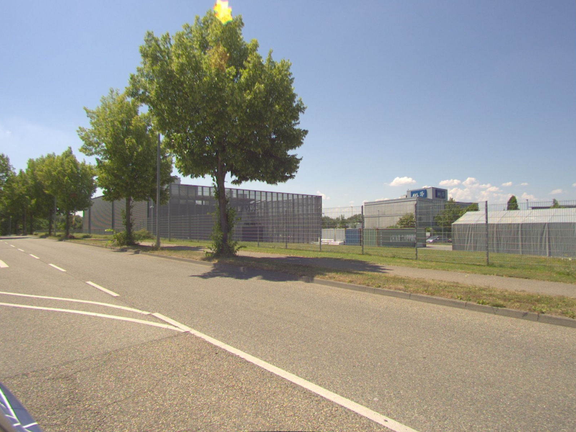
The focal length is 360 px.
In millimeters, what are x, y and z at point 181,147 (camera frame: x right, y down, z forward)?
(-4009, -2534, 13527)

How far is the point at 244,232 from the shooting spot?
71.3ft

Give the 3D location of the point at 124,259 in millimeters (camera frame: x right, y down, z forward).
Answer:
(-7277, 1861, 15943)

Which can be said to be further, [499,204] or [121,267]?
[121,267]

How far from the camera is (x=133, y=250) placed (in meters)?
19.6

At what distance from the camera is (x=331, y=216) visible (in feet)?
55.1

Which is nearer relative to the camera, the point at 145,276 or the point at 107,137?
the point at 145,276

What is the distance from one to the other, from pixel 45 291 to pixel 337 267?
7841 mm

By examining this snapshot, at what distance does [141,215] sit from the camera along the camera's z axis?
5181 cm

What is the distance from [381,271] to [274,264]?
3473mm

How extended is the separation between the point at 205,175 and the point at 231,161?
3.03 m

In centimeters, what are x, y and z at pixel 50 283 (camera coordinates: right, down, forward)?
(-623, 171, 937)

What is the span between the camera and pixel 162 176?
2058 centimetres

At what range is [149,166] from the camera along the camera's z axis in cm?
1960

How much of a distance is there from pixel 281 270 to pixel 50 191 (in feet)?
107

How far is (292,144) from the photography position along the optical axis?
12.4 metres

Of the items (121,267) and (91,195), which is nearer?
(121,267)

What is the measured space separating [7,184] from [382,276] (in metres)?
49.6

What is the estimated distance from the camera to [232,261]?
482 inches

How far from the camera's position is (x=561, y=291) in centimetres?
720

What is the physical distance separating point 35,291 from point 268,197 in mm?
54503

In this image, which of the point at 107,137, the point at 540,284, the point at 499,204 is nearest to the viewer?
the point at 540,284

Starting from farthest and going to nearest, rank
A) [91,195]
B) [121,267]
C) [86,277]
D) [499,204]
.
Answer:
[91,195], [121,267], [499,204], [86,277]
